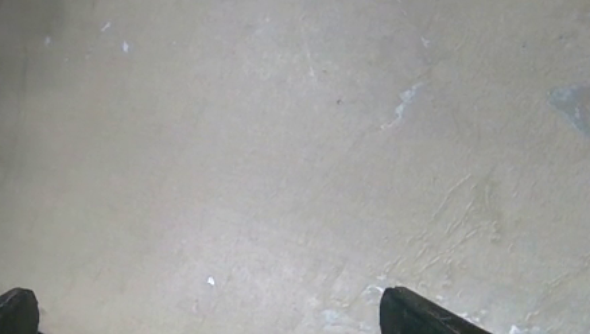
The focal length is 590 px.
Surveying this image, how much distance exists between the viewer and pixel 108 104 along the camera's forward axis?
39.8 centimetres

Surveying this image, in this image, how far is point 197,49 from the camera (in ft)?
1.21

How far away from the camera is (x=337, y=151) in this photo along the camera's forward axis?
338 millimetres

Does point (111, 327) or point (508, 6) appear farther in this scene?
point (111, 327)

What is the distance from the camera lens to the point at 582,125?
0.29m

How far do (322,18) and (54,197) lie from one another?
23.6 centimetres

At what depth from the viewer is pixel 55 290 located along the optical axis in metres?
0.43

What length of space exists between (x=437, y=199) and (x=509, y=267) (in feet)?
0.16

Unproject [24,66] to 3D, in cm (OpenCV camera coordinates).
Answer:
(-20.2, -7.6, 42.6)

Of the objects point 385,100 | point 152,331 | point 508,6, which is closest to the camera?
point 508,6

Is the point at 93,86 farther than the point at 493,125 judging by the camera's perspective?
Yes

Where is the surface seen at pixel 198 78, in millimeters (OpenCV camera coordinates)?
(-61, -55, 370)

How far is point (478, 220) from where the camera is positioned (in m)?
0.31

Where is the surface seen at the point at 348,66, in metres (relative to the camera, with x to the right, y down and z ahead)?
(0.027, -0.054, 0.335)

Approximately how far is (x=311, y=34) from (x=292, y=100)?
3.7 cm

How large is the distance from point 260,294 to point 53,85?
215 millimetres

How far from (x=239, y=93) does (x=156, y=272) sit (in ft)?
0.44

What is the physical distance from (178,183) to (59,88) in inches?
4.75

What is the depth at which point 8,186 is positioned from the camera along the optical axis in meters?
0.44

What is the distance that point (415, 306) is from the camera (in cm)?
12.9

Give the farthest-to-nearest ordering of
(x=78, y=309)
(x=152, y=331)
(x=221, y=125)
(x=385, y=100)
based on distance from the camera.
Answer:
(x=78, y=309) → (x=152, y=331) → (x=221, y=125) → (x=385, y=100)

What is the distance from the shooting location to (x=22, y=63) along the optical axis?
0.43 meters
